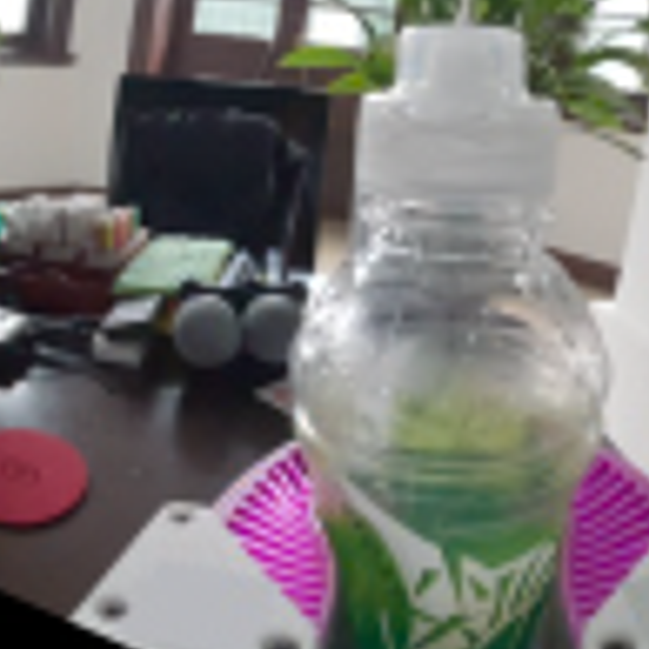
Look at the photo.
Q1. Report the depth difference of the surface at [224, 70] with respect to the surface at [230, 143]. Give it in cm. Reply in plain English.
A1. The front-to-back separation from the surface at [230, 143] back to the surface at [224, 70] is 241.2 cm.

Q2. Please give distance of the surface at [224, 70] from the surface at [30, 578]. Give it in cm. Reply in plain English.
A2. A string stretched from the surface at [224, 70] to the surface at [30, 578] would measure 355.6 cm.

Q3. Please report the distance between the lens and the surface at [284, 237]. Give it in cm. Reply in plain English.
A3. The surface at [284, 237] lies at roughly 99.2 cm from the camera.

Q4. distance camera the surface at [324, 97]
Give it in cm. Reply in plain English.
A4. In this image, the depth of the surface at [324, 97] is roughly 106.1 cm.

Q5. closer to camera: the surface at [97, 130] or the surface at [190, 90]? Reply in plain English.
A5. In the comparison between the surface at [97, 130] and the surface at [190, 90], the closer to the camera is the surface at [190, 90].

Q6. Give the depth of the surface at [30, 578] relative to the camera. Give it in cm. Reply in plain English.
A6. In this image, the depth of the surface at [30, 578] is roughly 23.7 cm.

